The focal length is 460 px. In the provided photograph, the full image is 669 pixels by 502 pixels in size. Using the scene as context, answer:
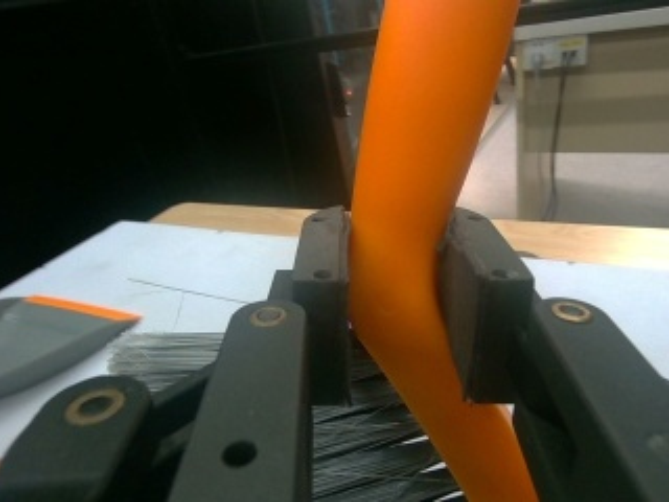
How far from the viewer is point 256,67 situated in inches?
55.64

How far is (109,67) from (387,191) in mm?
1411

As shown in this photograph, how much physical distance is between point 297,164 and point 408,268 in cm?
152.3

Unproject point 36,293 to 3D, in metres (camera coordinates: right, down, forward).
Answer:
(-0.336, 0.048, 0.530)

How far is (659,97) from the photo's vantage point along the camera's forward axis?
3.877ft

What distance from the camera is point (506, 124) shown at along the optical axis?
2828mm

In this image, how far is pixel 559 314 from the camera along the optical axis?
7.1 centimetres

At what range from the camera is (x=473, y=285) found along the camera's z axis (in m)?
0.078

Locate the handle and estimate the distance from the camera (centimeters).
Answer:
(423, 189), 8.4 centimeters

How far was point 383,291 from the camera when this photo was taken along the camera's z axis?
93 mm

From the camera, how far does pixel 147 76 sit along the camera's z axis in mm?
1363

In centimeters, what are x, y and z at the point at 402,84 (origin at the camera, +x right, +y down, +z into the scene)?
(1.2, -2.9, 7.8)

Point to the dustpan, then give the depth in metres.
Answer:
(9, 341), 0.450 metres

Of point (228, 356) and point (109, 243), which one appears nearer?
point (228, 356)

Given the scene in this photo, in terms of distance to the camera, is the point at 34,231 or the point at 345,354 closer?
the point at 345,354

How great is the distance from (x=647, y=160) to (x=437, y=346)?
158.6 centimetres

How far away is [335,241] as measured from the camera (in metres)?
0.090

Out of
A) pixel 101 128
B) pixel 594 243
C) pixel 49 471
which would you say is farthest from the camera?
pixel 101 128

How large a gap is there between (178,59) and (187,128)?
0.205 metres
